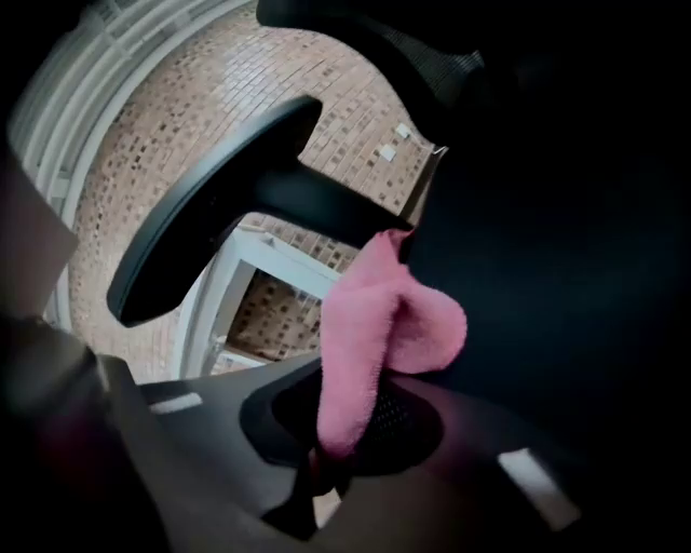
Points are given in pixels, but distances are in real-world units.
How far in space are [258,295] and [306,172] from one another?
2.960 ft

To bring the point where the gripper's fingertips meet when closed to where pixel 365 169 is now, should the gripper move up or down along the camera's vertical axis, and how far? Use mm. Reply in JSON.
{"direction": "up", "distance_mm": 674}

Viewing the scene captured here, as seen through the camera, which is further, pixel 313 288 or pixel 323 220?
pixel 313 288

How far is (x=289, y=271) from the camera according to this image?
0.360 meters

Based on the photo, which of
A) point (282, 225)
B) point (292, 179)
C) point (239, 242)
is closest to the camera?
point (292, 179)

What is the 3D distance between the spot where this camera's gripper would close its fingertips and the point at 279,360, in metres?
1.154

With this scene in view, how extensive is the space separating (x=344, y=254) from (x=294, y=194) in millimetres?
855

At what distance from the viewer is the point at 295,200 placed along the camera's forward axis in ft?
0.411

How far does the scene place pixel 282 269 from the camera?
1.155 ft

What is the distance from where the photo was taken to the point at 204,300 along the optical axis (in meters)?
0.304

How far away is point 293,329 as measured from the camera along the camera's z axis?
979mm

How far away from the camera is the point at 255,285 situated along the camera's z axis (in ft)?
2.758

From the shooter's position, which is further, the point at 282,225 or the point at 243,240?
the point at 282,225

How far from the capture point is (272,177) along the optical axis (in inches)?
4.45

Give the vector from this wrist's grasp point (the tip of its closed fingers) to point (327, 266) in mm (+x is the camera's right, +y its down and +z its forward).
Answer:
(-117, -82, 851)

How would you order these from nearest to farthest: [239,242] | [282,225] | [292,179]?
[292,179]
[239,242]
[282,225]

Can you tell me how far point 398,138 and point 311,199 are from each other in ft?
3.957

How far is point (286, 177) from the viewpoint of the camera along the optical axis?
0.119m

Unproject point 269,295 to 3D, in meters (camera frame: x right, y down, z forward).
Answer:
(-0.457, 0.140, 0.881)

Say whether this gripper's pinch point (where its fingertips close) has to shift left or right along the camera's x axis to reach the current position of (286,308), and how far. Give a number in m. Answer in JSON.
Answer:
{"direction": "left", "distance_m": 0.366}

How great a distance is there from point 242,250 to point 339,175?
0.763 metres

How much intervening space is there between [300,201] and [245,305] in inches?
37.17

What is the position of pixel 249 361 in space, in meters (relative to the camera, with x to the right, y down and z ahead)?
(-0.593, 0.542, 0.818)

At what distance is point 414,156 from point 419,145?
0.118 metres

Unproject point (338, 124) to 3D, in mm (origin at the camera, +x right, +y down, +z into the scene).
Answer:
(-60, -869, 773)

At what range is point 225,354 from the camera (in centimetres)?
75.5

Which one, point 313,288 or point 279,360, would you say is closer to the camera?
point 313,288
